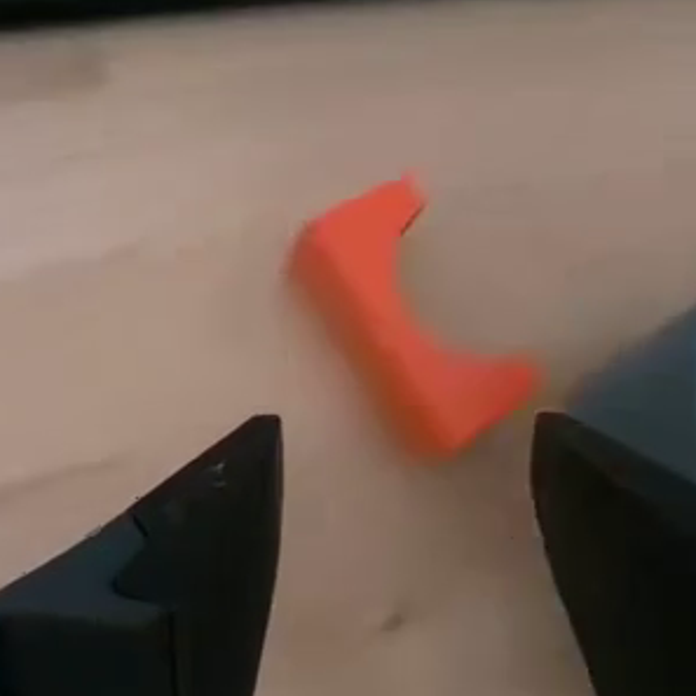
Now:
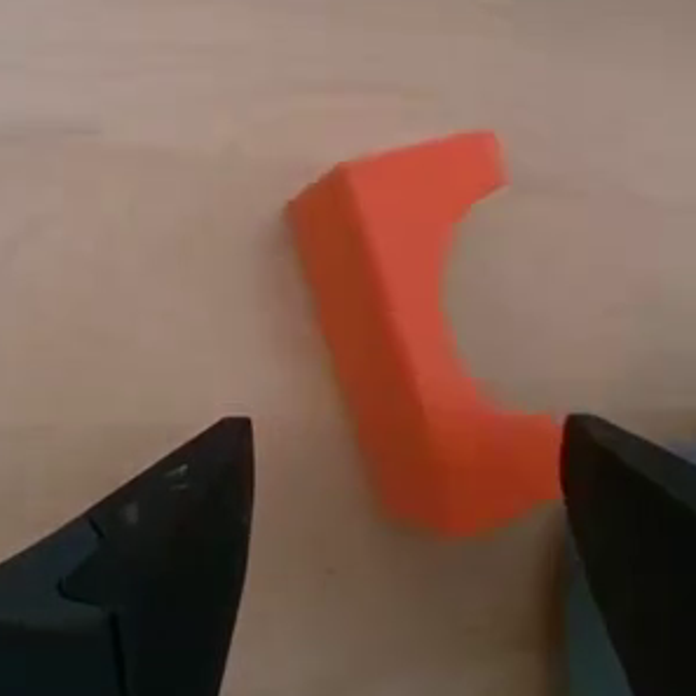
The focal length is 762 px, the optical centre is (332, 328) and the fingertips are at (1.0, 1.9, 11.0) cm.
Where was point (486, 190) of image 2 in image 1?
[412, 216]
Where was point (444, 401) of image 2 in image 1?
[419, 367]
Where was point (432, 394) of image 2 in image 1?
[410, 363]
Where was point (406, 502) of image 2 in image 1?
[413, 436]
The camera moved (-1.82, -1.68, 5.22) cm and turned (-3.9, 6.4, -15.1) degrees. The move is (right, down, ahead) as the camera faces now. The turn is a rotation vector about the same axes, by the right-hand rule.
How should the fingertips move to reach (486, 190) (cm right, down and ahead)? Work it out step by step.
Match in image 1: (412, 216)
Lens distortion: small
Without the rotation = (412, 216) rotated by (3.9, -6.4, 15.1) degrees = (361, 178)
Disparity in x = 361 − 486 = -125 px
Pixels from centre = 361 − 332 = 29 px
Depth = (focal length × move right − pixels from centre × move ahead) ÷ disparity = (762 × (-1.82) − 29 × 5.22) ÷ (-125) = (-1386.84 − 151.38) ÷ (-125) = -1538.22 ÷ (-125) = 12.3 cm
Right of the camera = (x − centre x) × depth ÷ focal length = (486 − 332) × 12.3 ÷ 762 = 2.5 cm
Down from the camera = (y − centre y) × depth ÷ focal length = (190 − 328) × 12.3 ÷ 762 = -2.2 cm
From the fingertips = (right, down, depth) − fingertips = (2.5, -2.2, 12.3) − (1.0, 1.9, 11.0) = (1.5, -4.1, 1.3) cm
If I closed now, would that point be between the fingertips? no
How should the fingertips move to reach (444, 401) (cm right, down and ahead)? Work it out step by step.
Match in image 1: (419, 367)
Lens distortion: small
Without the rotation = (419, 367) rotated by (3.9, -6.4, 15.1) degrees = (328, 326)
Disparity in x = 328 − 444 = -116 px
Pixels from centre = 328 − 332 = -4 px
Depth = (focal length × move right − pixels from centre × move ahead) ÷ disparity = (762 × (-1.82) − (-4) × 5.22) ÷ (-116) = (-1386.84 − (-20.88)) ÷ (-116) = -1365.96 ÷ (-116) = 11.8 cm
Right of the camera = (x − centre x) × depth ÷ focal length = (444 − 332) × 11.8 ÷ 762 = 1.7 cm
Down from the camera = (y − centre y) × depth ÷ focal length = (401 − 328) × 11.8 ÷ 762 = 1.1 cm
From the fingertips = (right, down, depth) − fingertips = (1.7, 1.1, 11.8) − (1.0, 1.9, 11.0) = (0.7, -0.8, 0.8) cm
If I closed now, would that point be between the fingertips? maybe
